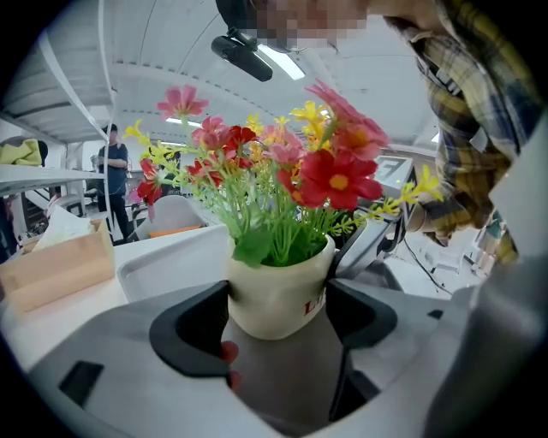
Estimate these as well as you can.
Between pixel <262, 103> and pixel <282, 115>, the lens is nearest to pixel <262, 103>.
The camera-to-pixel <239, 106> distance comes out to 2.60 m.
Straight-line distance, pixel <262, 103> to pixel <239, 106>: 0.60 m.
